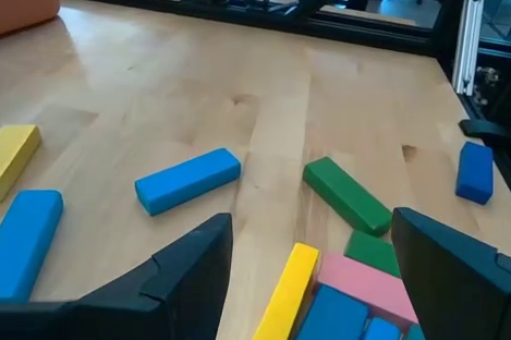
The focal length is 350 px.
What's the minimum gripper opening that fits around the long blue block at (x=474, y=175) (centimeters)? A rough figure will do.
3 cm.

